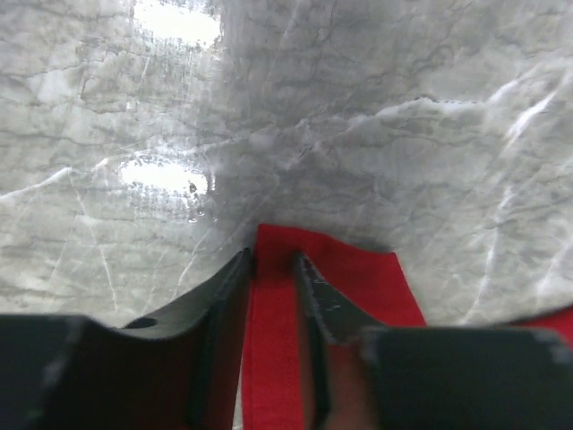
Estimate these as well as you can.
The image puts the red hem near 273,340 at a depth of 17.1 cm.
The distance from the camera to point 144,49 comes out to 11.3 cm.
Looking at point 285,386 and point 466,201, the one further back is point 285,386.
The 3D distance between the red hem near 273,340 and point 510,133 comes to 13.6 cm.
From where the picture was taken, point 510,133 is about 13.4 cm away.
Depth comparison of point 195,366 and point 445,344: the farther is point 195,366.
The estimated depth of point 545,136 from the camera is 13.5 cm.
